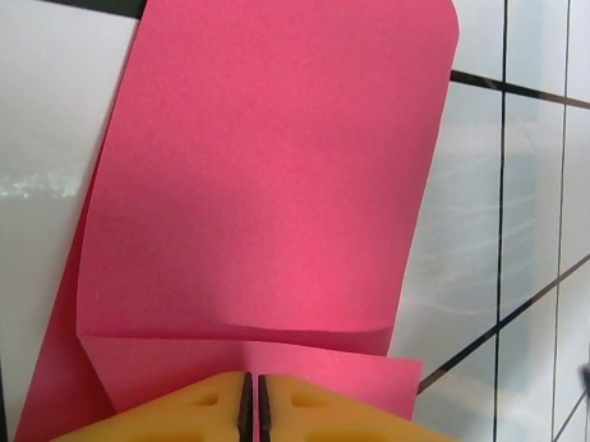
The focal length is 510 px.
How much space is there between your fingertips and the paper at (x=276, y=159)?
0.047 m.
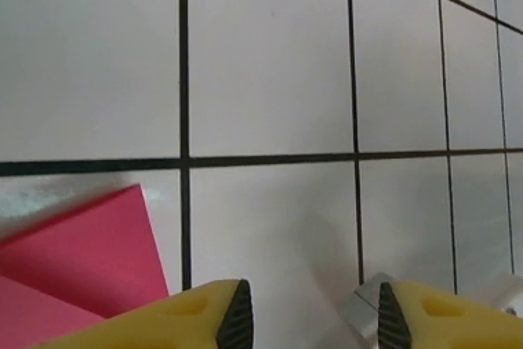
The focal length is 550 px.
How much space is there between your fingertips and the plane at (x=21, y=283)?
0.084 m.
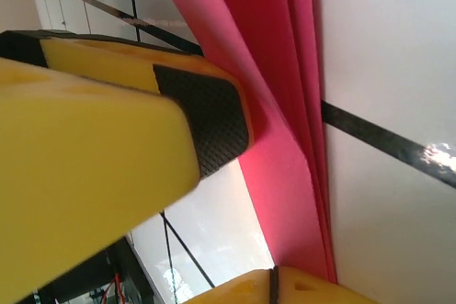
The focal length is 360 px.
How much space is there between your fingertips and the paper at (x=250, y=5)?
0.068 m.
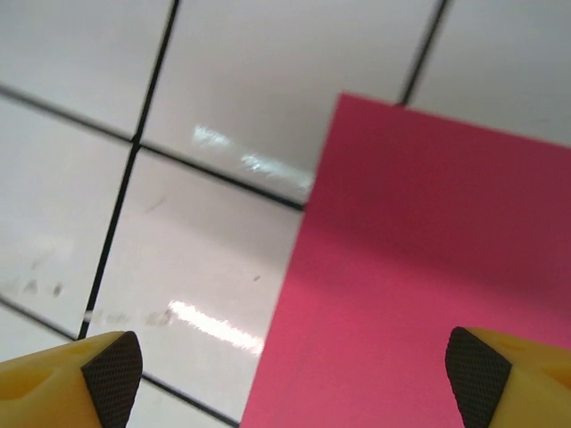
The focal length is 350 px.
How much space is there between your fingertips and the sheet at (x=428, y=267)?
0.065 m.
